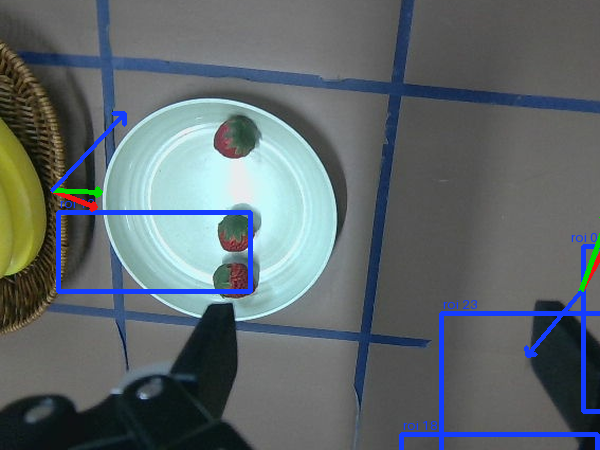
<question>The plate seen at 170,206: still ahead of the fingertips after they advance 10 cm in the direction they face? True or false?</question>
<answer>true</answer>
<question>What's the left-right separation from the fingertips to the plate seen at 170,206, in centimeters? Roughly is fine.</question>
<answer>left: 17 cm</answer>
